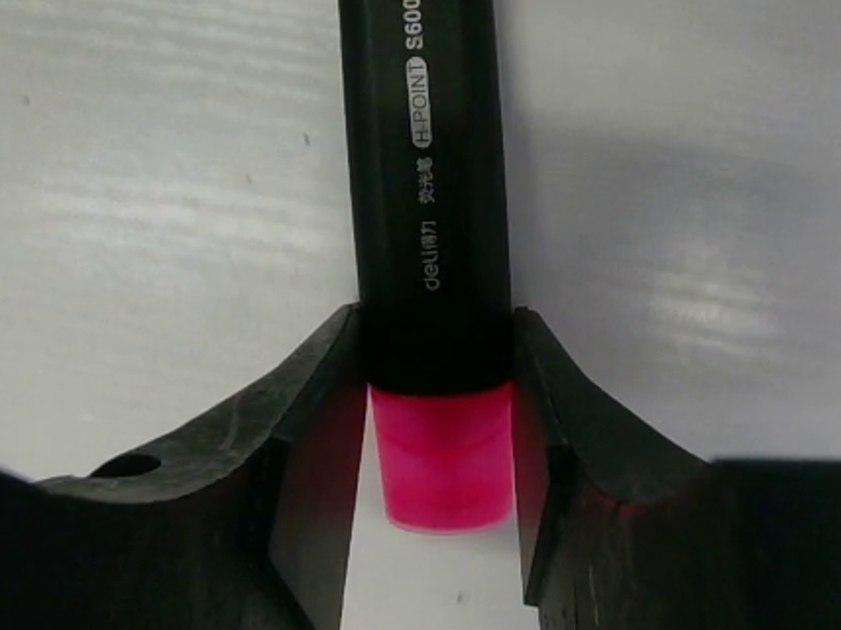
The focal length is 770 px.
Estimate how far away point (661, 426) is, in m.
0.16
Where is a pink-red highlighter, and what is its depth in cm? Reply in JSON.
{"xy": [419, 18], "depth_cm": 12.0}
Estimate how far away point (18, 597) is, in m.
0.04
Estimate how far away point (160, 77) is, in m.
0.13
